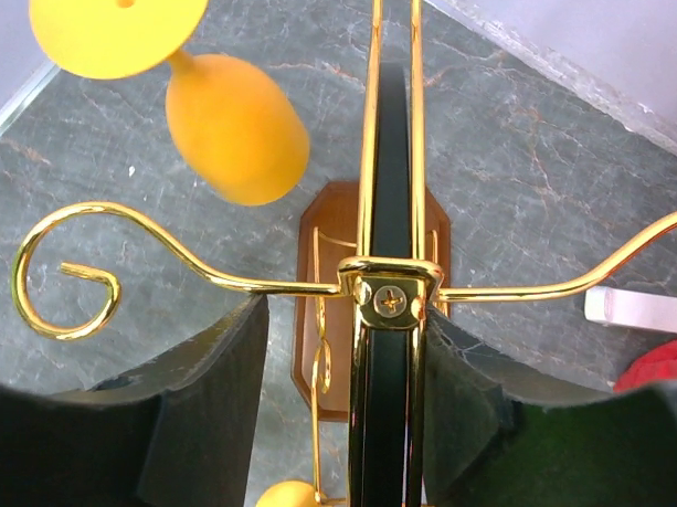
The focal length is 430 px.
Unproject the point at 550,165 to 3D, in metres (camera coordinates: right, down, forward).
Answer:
(0.200, -0.083, 0.404)

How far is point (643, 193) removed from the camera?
1.286ft

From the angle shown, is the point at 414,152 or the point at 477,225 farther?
the point at 477,225

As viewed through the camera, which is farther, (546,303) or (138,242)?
(138,242)

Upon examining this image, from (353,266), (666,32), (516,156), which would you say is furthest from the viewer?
(516,156)

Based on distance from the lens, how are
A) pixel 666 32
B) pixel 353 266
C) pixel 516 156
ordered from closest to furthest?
1. pixel 353 266
2. pixel 666 32
3. pixel 516 156

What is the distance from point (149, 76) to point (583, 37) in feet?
1.386

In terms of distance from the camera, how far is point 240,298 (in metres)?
0.407

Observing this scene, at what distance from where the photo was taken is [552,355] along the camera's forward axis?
0.374 meters

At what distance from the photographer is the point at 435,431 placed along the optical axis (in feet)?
0.320

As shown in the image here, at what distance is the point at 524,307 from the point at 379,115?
309 millimetres

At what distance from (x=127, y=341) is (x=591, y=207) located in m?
0.453

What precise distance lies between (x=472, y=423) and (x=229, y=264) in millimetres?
366

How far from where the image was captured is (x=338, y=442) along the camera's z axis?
376 mm

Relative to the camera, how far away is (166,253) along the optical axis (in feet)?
1.384

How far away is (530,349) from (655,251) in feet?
0.472

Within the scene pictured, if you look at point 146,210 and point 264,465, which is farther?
point 146,210

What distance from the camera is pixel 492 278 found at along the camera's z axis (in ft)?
1.281

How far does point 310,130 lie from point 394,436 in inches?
14.62

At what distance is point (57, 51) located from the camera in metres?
0.167

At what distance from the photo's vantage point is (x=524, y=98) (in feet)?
1.372

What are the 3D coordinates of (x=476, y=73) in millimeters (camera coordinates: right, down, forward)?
(137, -179, 427)

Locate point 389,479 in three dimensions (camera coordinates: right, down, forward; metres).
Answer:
(0.012, 0.054, 0.101)
